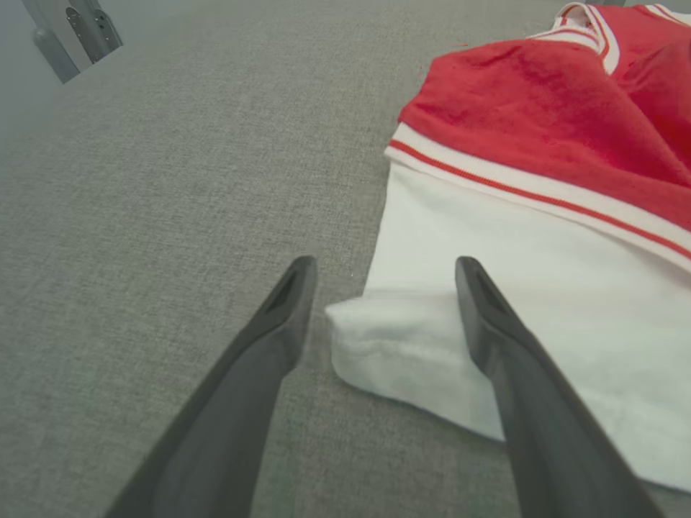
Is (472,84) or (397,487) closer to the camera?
(397,487)

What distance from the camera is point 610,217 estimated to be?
0.121 meters

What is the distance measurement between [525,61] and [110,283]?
0.652ft

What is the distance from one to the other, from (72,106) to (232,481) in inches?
10.62

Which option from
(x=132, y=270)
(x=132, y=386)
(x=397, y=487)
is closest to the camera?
(x=397, y=487)

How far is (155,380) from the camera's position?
0.123 meters

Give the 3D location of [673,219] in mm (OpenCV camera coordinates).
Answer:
(116, -14, 112)

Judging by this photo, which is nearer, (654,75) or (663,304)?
(663,304)

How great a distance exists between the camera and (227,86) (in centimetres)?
22.0

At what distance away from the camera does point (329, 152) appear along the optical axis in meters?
0.171

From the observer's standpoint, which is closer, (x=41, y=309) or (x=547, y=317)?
(x=547, y=317)

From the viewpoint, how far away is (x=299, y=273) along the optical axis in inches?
3.84

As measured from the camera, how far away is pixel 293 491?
0.104 m

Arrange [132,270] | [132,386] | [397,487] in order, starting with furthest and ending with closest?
[132,270], [132,386], [397,487]

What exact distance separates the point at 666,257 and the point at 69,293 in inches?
8.78

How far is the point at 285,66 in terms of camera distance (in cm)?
22.8

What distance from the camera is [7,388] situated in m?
0.128

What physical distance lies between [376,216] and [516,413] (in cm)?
9.6

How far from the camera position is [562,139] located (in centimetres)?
14.0

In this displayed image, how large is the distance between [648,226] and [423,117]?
0.321ft

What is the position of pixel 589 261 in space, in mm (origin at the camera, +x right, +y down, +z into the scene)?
(89, 1, 120)

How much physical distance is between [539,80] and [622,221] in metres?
0.072

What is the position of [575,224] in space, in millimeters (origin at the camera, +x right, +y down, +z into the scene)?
(88, -13, 126)
